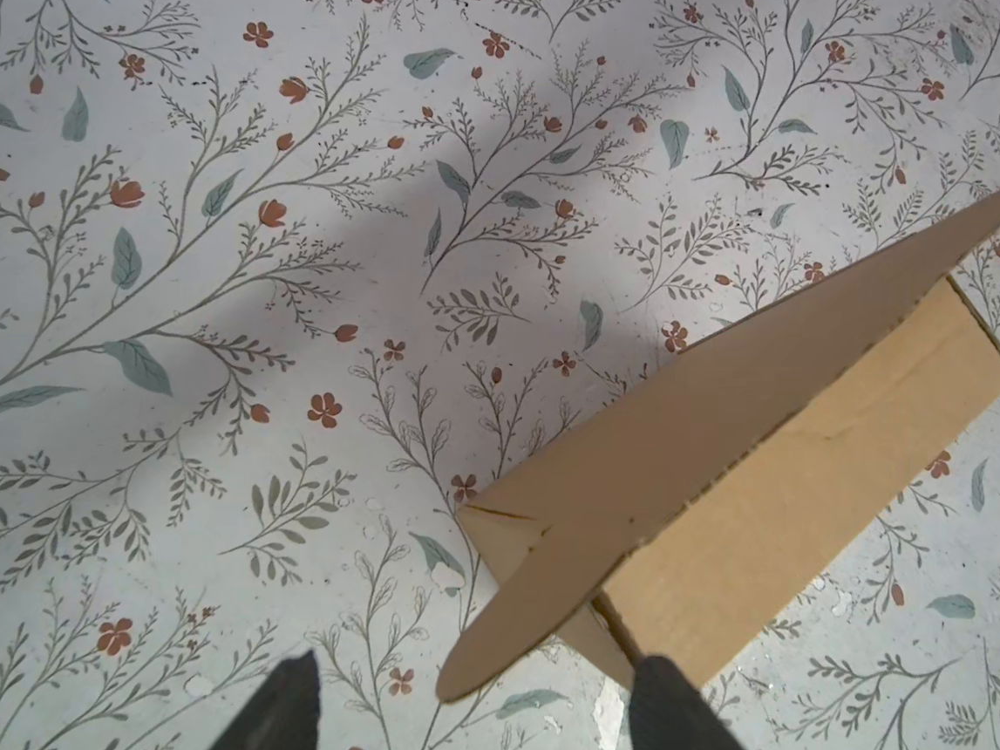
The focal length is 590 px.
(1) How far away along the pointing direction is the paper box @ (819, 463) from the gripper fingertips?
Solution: 6.8 cm forward.
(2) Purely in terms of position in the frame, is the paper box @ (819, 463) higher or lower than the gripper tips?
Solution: Higher.
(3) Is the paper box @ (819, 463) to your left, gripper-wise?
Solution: no
